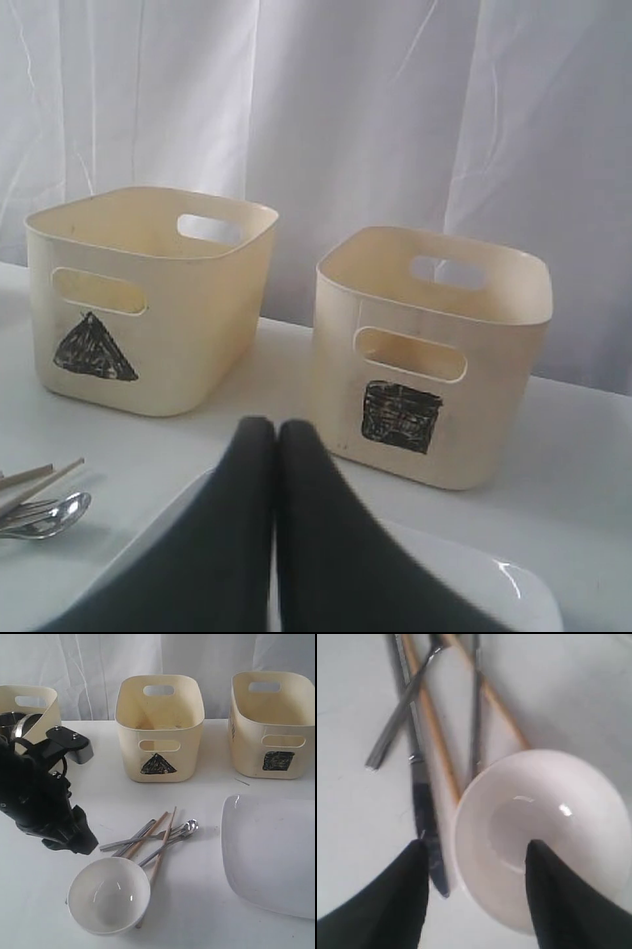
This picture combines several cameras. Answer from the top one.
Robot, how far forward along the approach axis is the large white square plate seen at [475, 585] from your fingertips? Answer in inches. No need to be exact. 8
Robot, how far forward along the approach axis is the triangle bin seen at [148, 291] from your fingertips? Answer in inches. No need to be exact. 14
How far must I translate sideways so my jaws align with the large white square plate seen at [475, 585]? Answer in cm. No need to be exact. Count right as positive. +13
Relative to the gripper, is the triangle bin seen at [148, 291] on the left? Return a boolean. true
